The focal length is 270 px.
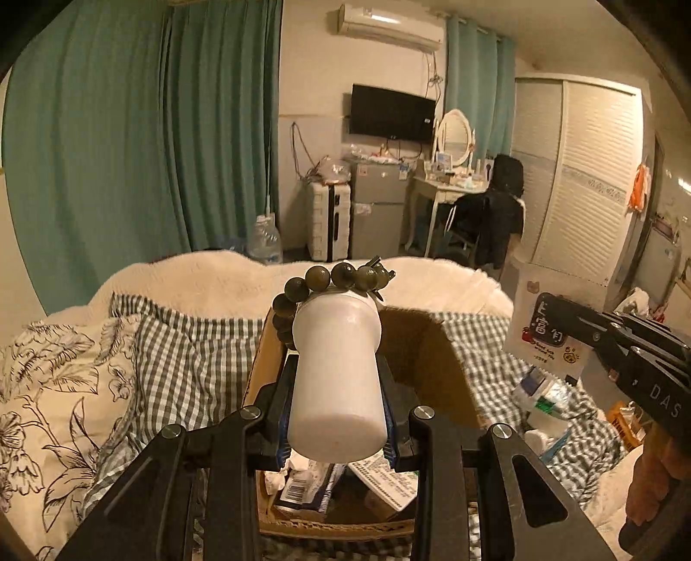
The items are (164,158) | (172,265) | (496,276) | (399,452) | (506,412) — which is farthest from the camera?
(496,276)

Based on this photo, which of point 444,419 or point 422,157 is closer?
point 444,419

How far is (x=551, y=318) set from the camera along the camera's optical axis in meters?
0.117

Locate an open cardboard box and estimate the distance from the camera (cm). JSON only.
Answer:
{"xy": [423, 345], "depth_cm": 37.3}

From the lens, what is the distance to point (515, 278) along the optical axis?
2.057m

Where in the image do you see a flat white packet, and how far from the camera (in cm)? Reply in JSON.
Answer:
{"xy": [531, 285], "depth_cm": 12.7}

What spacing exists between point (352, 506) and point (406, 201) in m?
2.286

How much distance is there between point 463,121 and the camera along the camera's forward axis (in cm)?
176.6

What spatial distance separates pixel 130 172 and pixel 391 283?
1635mm

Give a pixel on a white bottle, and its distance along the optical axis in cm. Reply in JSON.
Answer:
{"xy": [336, 366], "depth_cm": 8.5}

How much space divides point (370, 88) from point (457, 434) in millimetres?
2228

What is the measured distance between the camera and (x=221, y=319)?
0.497m

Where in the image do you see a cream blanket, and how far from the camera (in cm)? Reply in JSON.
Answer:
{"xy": [216, 275], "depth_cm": 56.2}

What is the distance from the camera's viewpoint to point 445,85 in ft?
5.410

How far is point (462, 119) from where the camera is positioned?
1.753 meters

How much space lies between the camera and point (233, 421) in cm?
7.1

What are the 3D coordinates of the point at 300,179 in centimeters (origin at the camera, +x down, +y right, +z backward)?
(-93.4, -27.3, -197.8)

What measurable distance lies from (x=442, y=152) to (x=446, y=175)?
23.5 cm

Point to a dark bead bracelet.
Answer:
(328, 275)

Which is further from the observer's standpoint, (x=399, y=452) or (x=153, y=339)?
(x=153, y=339)

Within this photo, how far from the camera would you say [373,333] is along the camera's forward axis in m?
0.111

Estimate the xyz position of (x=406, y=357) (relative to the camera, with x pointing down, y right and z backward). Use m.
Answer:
(0.095, 0.111, -0.399)
